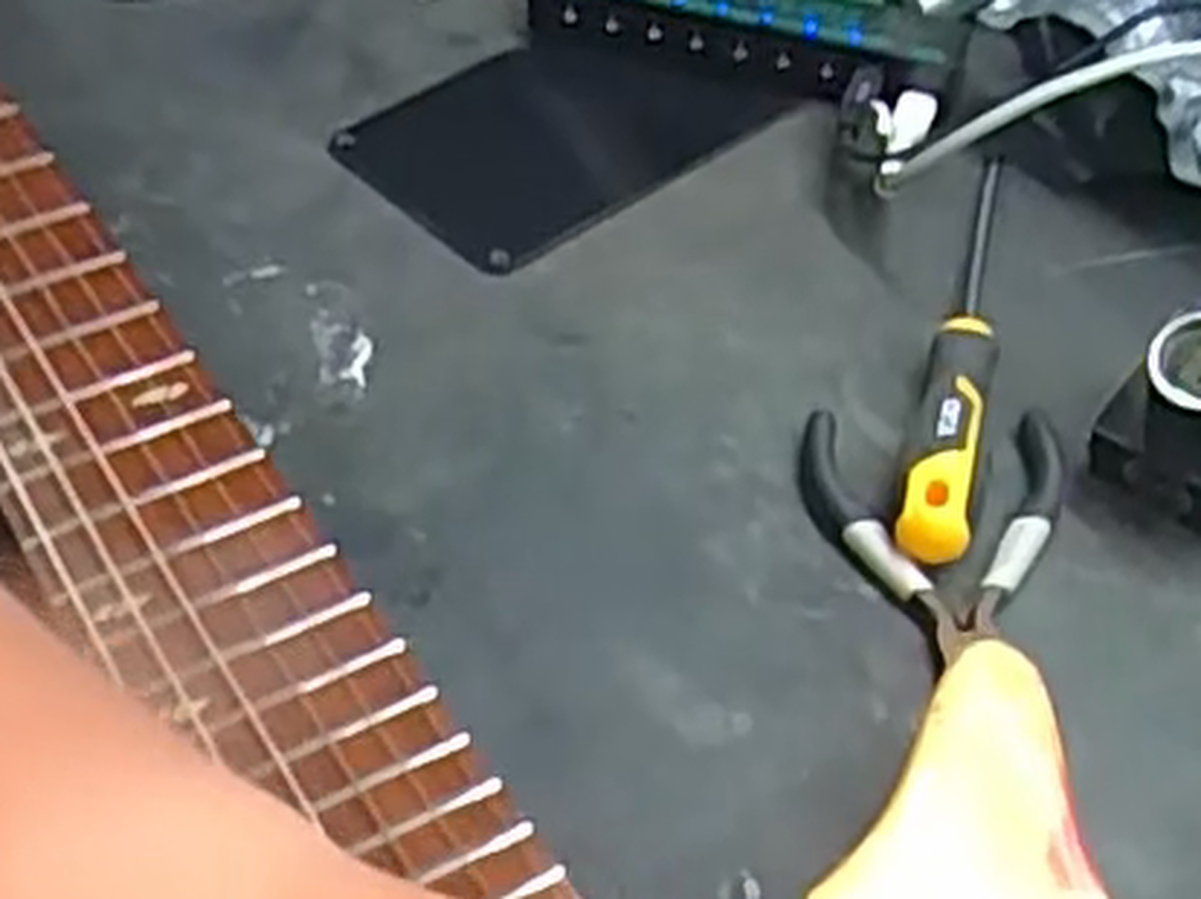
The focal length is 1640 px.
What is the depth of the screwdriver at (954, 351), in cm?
43.5
